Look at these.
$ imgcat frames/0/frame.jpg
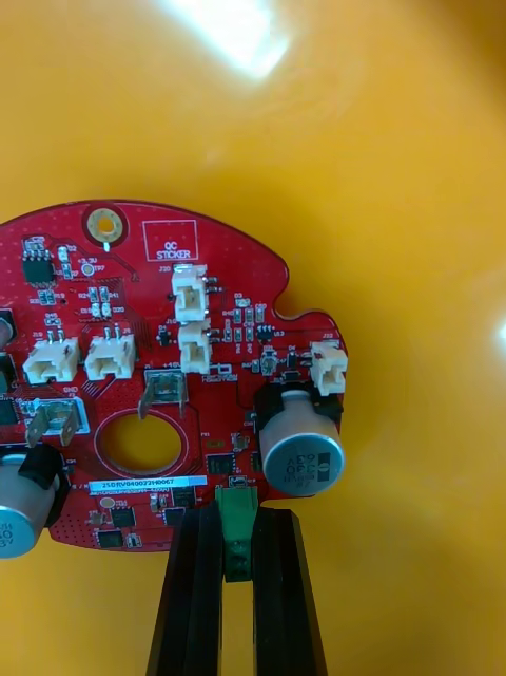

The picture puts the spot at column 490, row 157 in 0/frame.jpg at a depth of 8.2 centimetres.
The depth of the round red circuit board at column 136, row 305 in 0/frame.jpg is 7.9 centimetres.
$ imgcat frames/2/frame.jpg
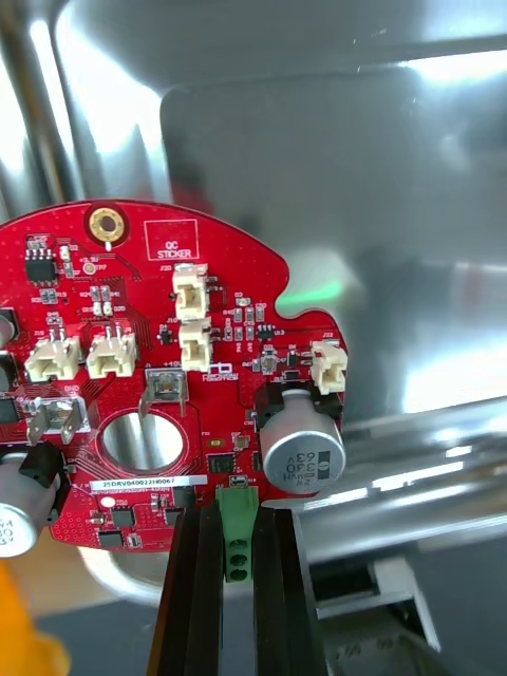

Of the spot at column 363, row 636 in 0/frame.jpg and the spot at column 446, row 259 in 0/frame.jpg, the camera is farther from the spot at column 363, row 636 in 0/frame.jpg.
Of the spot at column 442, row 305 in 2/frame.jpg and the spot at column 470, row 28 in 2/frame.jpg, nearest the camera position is the spot at column 470, row 28 in 2/frame.jpg.
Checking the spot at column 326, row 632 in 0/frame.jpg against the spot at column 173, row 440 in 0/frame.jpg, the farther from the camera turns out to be the spot at column 326, row 632 in 0/frame.jpg.
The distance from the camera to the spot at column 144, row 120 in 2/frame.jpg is 13.8 centimetres.
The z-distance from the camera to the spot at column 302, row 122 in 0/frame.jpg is 8.1 centimetres.
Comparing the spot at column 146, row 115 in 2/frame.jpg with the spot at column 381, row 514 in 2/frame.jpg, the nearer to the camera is the spot at column 146, row 115 in 2/frame.jpg.
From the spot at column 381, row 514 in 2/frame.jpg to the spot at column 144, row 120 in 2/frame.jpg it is 20.3 centimetres.
